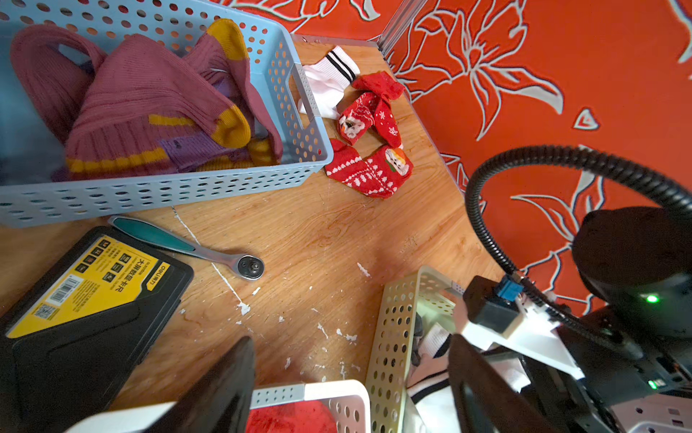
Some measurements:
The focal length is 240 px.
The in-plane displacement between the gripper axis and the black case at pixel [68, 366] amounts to 0.204 m left and 0.086 m down.
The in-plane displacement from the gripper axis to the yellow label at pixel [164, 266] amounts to 0.171 m left and 0.057 m down.
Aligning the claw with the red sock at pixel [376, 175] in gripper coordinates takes 0.048 m right and 0.060 m down.
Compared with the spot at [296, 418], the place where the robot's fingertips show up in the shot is higher.
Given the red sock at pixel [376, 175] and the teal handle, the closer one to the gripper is the teal handle.
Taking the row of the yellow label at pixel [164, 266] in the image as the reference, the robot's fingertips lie below it.
